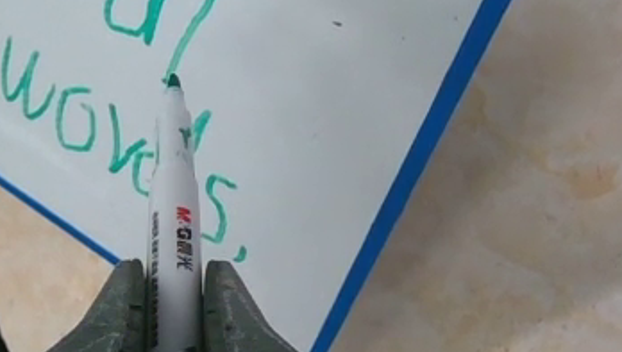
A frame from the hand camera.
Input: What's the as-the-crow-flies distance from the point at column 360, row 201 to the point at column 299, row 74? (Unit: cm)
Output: Close to 4.5 cm.
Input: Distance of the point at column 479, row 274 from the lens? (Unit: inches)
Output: That's 13.5 in.
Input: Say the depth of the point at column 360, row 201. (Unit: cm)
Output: Estimated at 24.5 cm.
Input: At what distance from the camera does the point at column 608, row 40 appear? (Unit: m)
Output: Around 0.338 m.
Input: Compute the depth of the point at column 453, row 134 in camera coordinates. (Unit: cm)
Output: It's about 34.6 cm away.
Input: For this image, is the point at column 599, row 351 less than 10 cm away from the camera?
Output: No.
